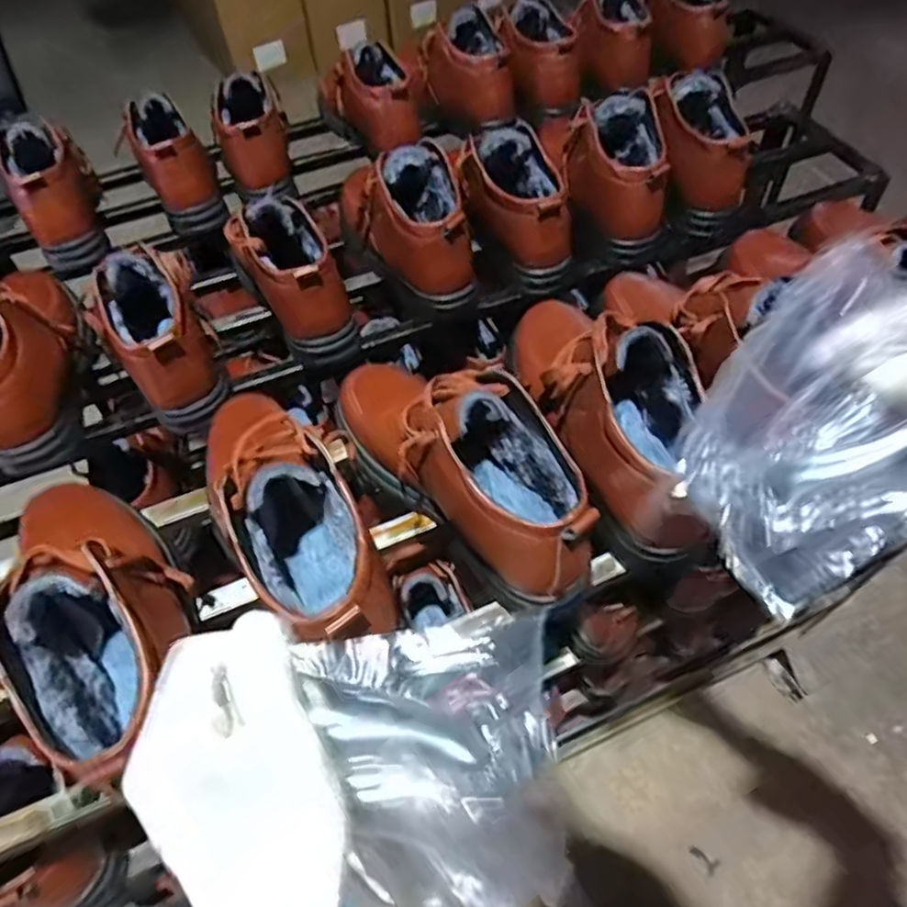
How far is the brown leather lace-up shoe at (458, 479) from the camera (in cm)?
52.7
